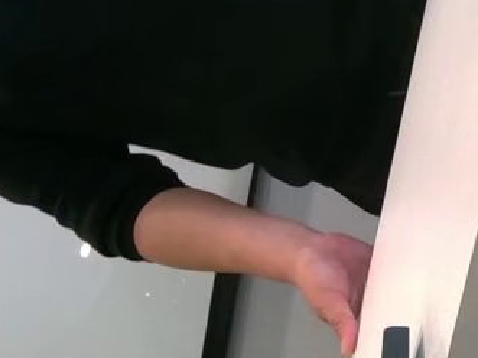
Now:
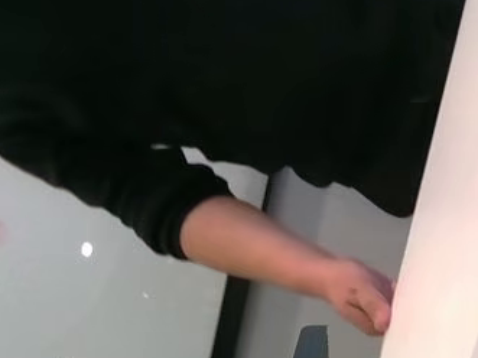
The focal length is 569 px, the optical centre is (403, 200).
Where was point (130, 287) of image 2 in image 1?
[118, 293]
